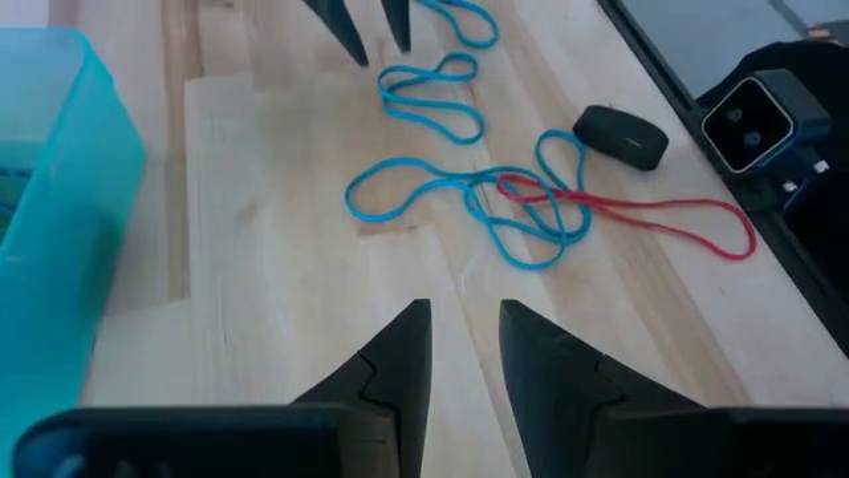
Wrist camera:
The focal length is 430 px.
Q: how much to nudge the hand left or right for the shallow translucent green plastic bin near (x=72, y=152)
(in centimeters)
A: left: 16.5
Q: How far in the gripper's pointing direction does the shallow translucent green plastic bin near (x=72, y=152) lie beyond the fingertips? (in centimeters)
A: 8.9
